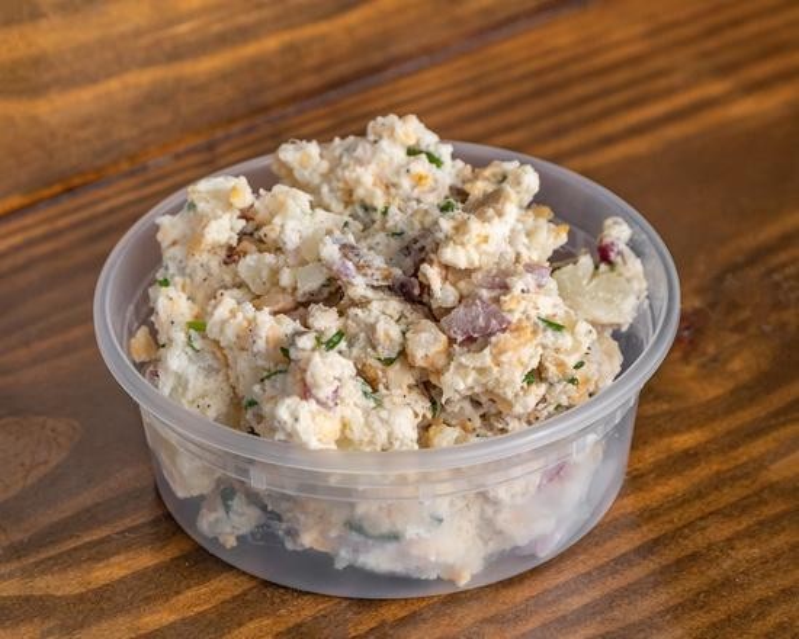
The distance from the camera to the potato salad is 40.6 centimetres.
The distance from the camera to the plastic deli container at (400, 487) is 39.9 centimetres.
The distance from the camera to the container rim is 39.3 centimetres.
